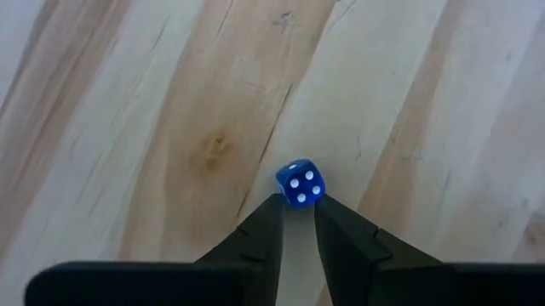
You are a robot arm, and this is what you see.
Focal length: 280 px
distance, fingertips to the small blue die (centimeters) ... 1.4
